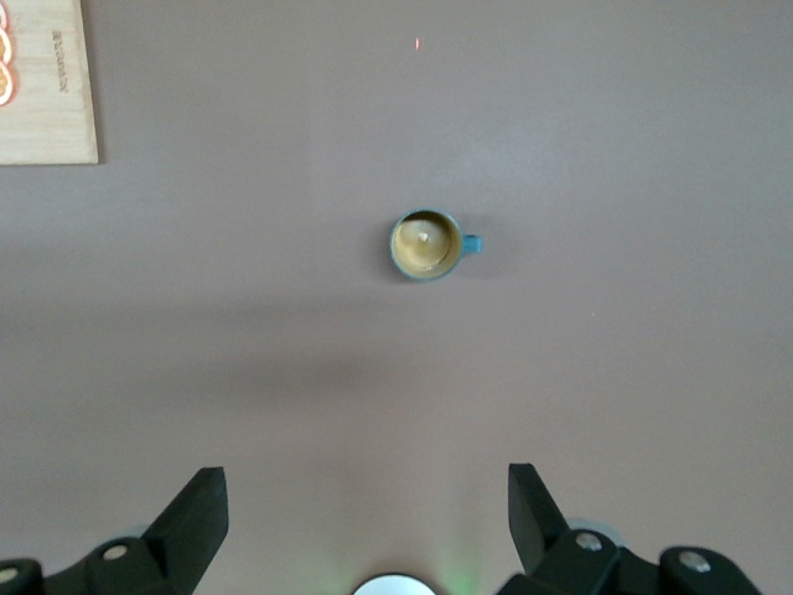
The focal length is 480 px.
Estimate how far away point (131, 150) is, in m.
0.621
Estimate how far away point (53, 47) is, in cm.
59.4
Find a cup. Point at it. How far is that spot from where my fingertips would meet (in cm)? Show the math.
Where the fingertips would meet: at (368, 474), depth ≈ 16.4 cm
Cup: at (430, 242), depth ≈ 62.8 cm
Forward = object depth − fingertip depth = 62.8 − 16.4 = 46.4 cm
Right of the fingertips ≈ 5.1 cm
Down from the fingertips ≈ -13.4 cm
Distance = √(forward² + right² + down²) = √(46.4² + 5.1² + (-13.4)²) = 48.6 cm
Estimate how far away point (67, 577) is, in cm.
10.4
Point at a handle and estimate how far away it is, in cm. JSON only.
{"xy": [472, 242], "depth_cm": 61.1}
